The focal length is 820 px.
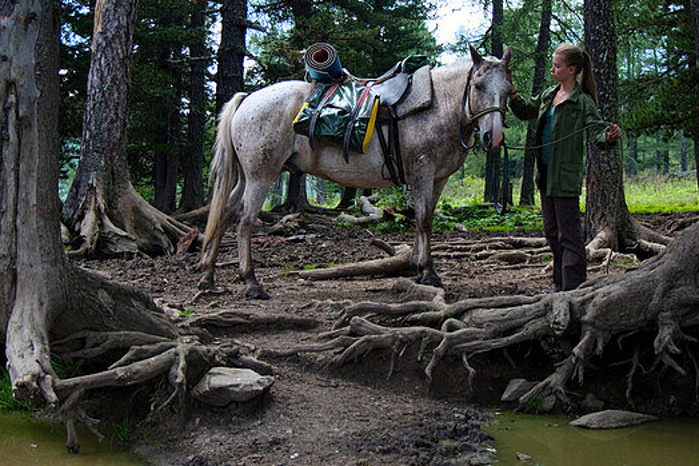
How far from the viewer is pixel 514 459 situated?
4.88 m

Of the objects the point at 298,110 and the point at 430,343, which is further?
the point at 298,110

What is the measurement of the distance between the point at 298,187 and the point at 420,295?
1353 centimetres

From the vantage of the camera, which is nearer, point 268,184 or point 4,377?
point 4,377

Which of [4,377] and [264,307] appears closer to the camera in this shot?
[4,377]

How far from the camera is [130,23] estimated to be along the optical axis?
13339 millimetres

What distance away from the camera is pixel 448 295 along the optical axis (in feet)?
26.5

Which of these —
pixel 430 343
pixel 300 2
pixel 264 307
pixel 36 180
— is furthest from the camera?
pixel 300 2

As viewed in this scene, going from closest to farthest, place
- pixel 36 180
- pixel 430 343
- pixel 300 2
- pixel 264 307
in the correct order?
pixel 36 180, pixel 430 343, pixel 264 307, pixel 300 2

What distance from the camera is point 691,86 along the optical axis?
19765 mm

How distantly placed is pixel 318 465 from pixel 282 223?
1208 cm

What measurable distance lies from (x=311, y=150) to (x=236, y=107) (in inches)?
43.3

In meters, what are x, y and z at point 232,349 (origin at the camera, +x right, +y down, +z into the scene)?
(-0.86, 0.85, 6.19)

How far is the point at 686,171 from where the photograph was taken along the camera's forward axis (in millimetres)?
76418

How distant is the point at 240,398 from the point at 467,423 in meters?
1.52

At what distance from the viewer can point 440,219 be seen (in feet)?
65.8

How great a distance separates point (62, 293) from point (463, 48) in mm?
29510

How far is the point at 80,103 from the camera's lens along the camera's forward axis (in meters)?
21.2

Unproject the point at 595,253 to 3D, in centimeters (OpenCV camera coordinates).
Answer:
(310, 24, 1027)

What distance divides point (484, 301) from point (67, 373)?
3292 mm

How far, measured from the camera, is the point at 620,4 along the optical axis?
20492 mm

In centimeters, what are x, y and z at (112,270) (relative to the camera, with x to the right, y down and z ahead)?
(-313, 48, 1110)

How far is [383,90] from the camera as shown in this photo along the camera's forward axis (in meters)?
9.20
